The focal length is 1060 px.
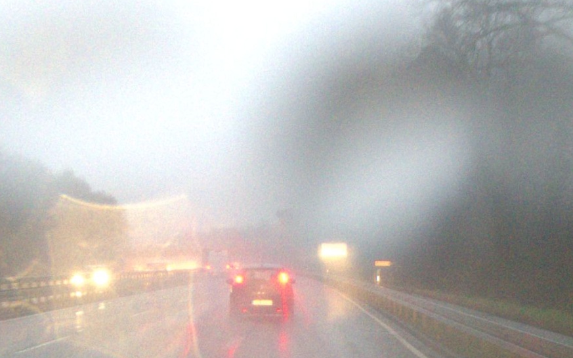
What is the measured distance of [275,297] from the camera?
85.2 feet

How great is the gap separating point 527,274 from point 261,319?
21.7 metres

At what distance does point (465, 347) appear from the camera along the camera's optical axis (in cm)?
1801

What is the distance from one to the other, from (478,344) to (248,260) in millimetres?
8640

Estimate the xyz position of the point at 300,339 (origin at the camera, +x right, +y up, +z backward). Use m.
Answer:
(0.35, -3.77, -25.93)

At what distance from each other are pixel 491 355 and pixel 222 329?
10586 millimetres

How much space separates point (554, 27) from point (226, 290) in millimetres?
15562

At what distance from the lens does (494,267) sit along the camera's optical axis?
50.4m

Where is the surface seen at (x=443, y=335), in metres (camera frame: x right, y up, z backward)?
(3.11, -2.97, -20.87)

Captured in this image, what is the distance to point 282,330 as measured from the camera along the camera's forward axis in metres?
25.8

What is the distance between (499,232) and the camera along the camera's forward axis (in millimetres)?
49968

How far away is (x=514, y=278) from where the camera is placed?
148 ft

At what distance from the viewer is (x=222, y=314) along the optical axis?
25.9 meters

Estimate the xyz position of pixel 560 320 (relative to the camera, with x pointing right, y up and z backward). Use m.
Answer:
(7.55, -3.71, -28.82)

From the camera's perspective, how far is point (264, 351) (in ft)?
84.8

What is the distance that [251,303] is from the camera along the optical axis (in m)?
26.0
